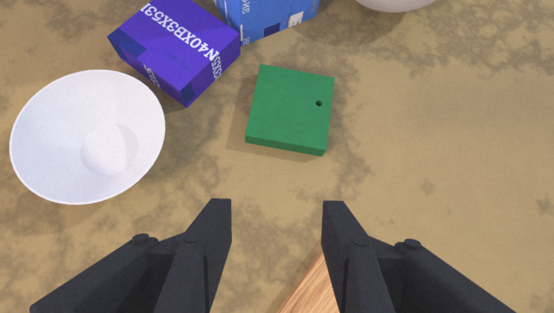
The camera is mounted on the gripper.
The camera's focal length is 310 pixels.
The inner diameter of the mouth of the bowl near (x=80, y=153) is 0.121 m.
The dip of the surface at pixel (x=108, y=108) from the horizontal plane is 46 deg.
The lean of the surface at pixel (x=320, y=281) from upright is 90 deg.
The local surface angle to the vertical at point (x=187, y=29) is 90 deg.
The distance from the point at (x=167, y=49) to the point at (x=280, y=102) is 0.124 m.
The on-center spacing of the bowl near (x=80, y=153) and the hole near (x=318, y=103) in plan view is 0.211 m.
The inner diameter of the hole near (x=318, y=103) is 0.007 m.
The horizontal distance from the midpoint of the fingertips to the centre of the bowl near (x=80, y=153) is 0.174 m.
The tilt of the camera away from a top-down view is 20 deg.
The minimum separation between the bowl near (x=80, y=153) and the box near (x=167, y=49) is 0.021 m.
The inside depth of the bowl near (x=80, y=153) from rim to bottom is 0.040 m.
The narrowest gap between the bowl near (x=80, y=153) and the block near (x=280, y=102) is 0.074 m.
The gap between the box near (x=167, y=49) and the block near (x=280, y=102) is 0.033 m.
